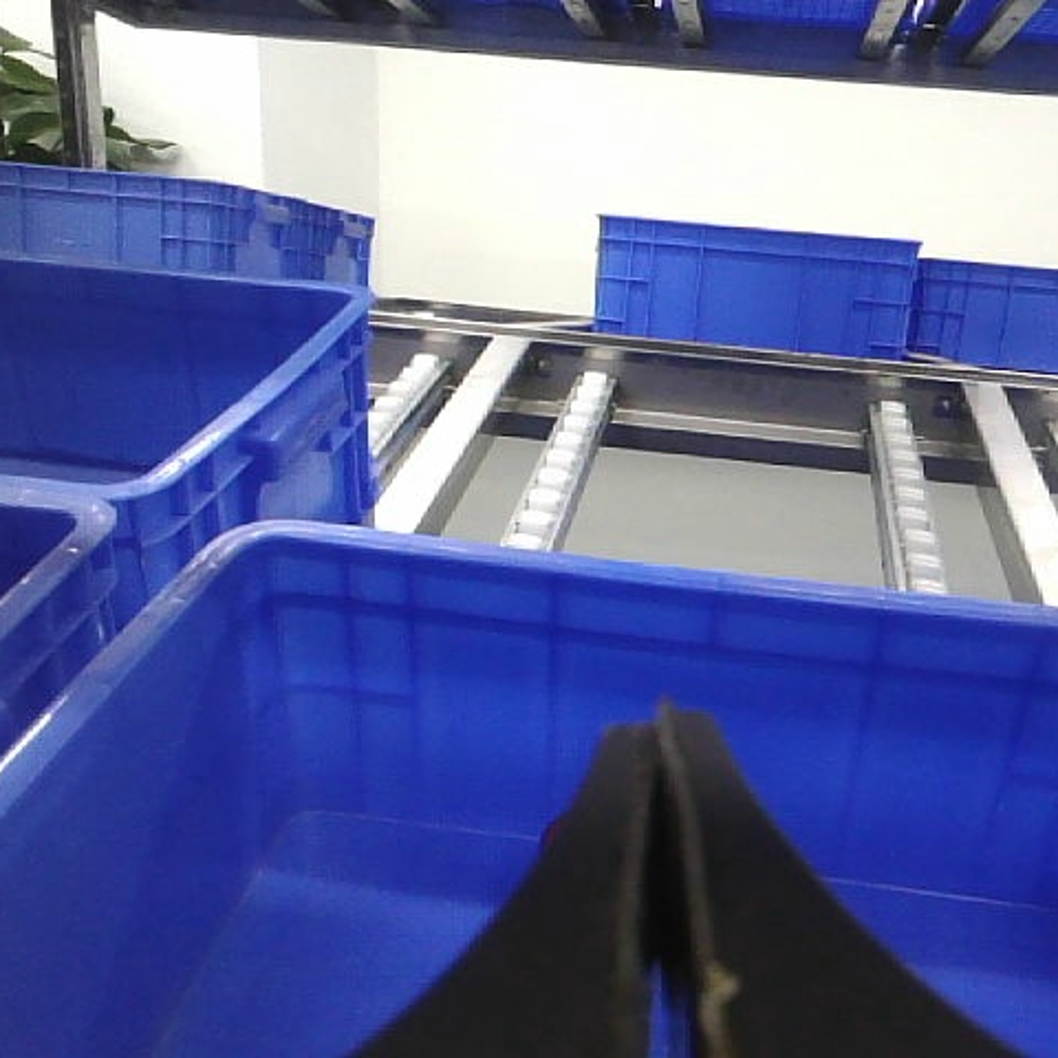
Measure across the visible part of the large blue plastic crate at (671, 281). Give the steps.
Real size ≈ 39.6 cm
Opposite edges: (599, 275), (908, 301)
Size in pixels = √((908 - 599)² + (301 - 275)²) = 310 px
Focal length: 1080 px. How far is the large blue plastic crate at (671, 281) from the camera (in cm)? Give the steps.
Depth = focal length × real size / size in pixels = 1080 × 39.6 / 310 = 138.0 cm
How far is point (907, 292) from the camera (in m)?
1.365
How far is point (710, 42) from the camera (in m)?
1.920
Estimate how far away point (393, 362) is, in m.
1.106
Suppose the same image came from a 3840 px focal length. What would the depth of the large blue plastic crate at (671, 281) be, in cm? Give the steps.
Depth = focal length × real size / size in pixels = 3840 × 39.6 / 310 = 490.5 cm
